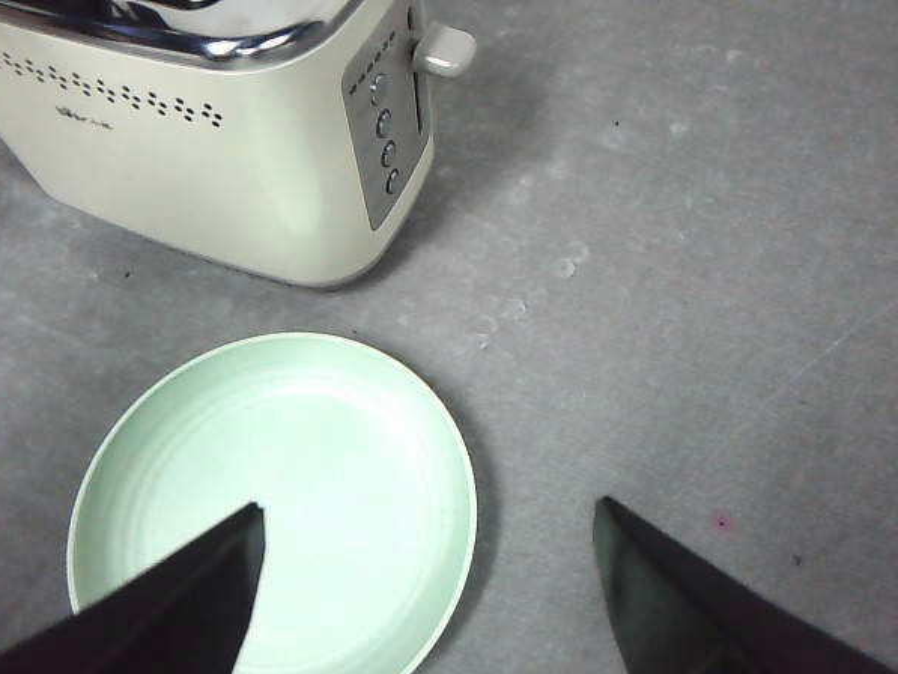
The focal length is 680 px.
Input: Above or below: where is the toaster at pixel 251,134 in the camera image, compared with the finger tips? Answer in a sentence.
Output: In the camera image, the toaster at pixel 251,134 is above the finger tips.
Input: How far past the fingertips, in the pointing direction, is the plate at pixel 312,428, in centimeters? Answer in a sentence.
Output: Counting only the direction the gripper points, the plate at pixel 312,428 is ahead of the jaw tips by 23.6 cm.
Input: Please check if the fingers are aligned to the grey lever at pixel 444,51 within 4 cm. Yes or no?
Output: No
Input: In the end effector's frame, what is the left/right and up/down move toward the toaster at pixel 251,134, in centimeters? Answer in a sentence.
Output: It's 7.8 cm left and 5.6 cm up in the gripper's frame.
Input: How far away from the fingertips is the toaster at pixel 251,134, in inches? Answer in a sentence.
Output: The gap from the gripper tips to the toaster at pixel 251,134 is around 9.0 in.
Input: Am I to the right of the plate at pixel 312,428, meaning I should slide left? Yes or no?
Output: Yes
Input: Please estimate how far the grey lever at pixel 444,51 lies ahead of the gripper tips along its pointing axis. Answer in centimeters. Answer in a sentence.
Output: To be level with the grey lever at pixel 444,51, the gripper must still advance 26.4 cm.
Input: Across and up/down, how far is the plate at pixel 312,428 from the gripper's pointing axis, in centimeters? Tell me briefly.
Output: You'd move 6.6 cm left and 10.1 cm down.
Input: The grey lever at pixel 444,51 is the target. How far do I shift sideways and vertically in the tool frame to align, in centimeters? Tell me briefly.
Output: Shift 0.7 cm right and 9.2 cm up.
